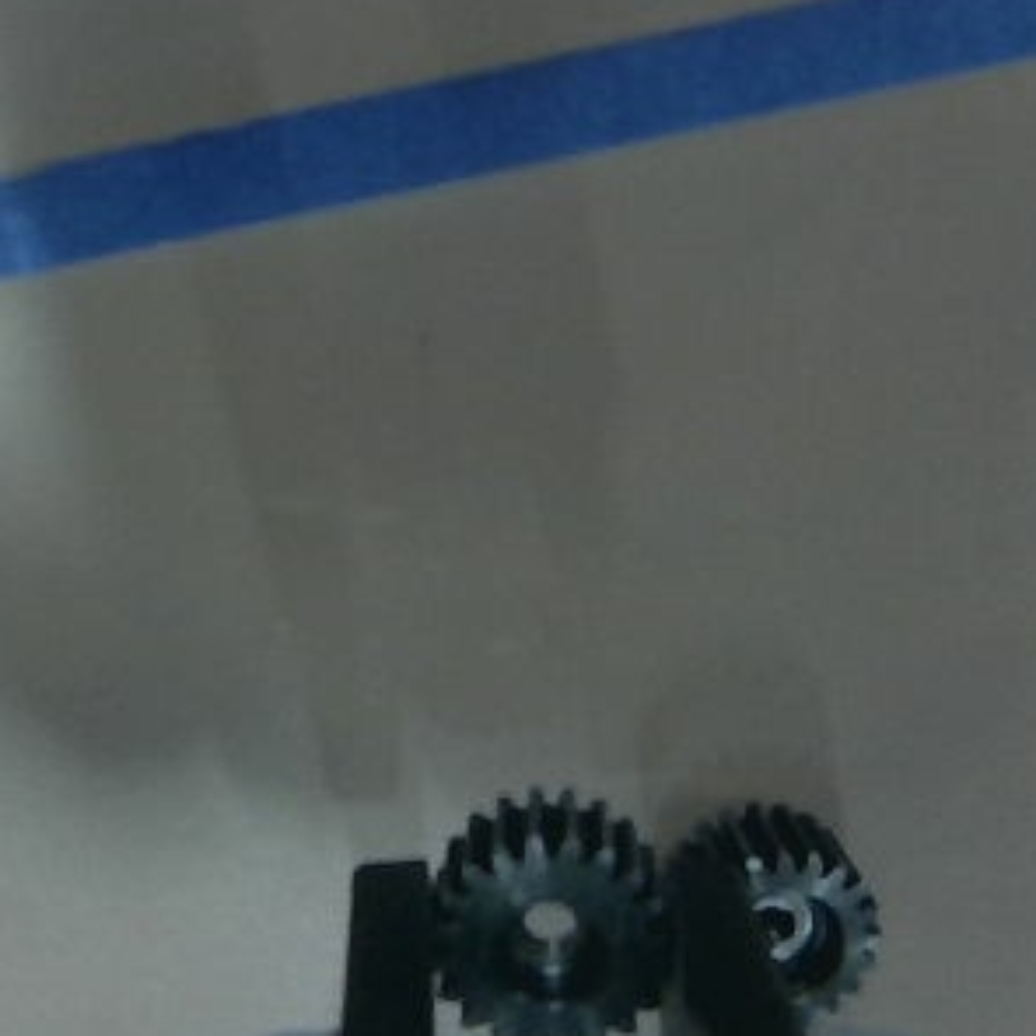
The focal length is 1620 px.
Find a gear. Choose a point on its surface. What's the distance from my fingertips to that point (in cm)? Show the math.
Where the fingertips would meet: at (544, 963), depth ≈ 16.0 cm
Gear: at (544, 890), depth ≈ 14.4 cm
Forward = object depth − fingertip depth = 14.4 − 16.0 = -1.6 cm
Right of the fingertips ≈ -0.1 cm
Down from the fingertips ≈ -1.2 cm
Total distance = √(forward² + right² + down²) = √((-1.6)² + (-0.1)² + (-1.2)²) = 2.0 cm
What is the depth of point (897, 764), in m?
0.178
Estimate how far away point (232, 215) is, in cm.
15.7
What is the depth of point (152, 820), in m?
0.171
